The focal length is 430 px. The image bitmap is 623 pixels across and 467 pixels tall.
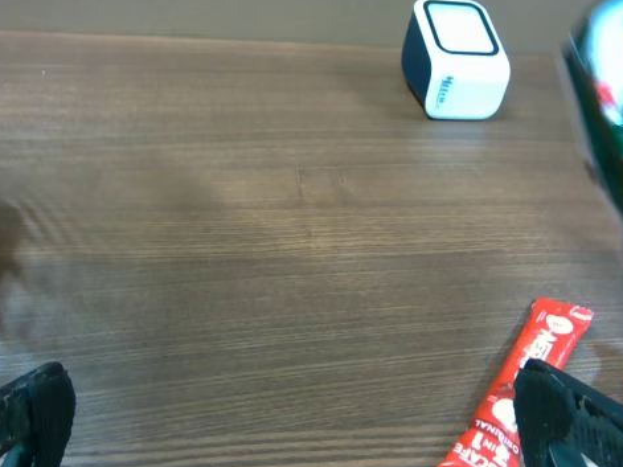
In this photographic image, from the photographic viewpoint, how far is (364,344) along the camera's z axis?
26.1cm

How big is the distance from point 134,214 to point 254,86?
23.2 centimetres

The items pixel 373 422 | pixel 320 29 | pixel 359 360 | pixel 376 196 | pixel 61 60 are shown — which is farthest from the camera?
pixel 320 29

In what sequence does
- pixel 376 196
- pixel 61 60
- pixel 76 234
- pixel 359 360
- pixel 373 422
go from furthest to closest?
pixel 61 60 → pixel 376 196 → pixel 76 234 → pixel 359 360 → pixel 373 422

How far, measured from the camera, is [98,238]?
292mm

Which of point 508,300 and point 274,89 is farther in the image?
point 274,89

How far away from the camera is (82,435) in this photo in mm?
203

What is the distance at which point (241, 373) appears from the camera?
237 millimetres

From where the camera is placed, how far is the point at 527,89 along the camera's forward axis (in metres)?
0.555

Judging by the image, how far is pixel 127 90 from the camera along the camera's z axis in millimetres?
438

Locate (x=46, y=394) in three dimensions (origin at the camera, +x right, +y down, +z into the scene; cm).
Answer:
(-5.2, 3.2, 8.2)

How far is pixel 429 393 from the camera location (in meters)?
0.244

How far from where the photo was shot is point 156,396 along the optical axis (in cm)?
22.2

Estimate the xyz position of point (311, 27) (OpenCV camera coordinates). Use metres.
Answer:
(0.000, -0.275, 0.571)

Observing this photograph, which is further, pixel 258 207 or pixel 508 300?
pixel 258 207

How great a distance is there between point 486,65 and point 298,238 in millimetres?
286

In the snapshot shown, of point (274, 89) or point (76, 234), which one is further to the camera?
point (274, 89)

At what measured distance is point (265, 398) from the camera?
0.229 m

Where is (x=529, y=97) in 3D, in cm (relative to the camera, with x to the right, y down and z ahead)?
(27.0, -16.9, 53.7)

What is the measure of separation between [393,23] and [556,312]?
45.4cm

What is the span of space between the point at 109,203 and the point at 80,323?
0.107 m

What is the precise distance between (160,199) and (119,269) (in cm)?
7.3

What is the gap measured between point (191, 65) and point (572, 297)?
1.466 feet
